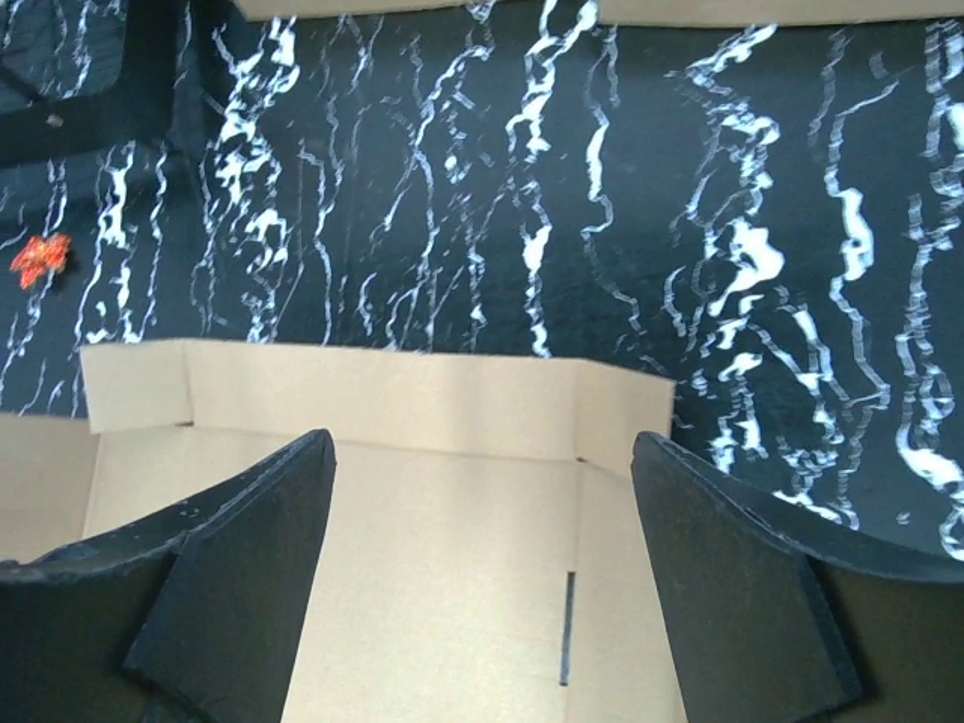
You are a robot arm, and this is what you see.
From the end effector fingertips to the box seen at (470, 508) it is 20.1 cm.
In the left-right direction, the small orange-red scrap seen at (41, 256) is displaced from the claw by 33.1 cm left.
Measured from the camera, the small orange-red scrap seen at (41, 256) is 43.5 cm away.
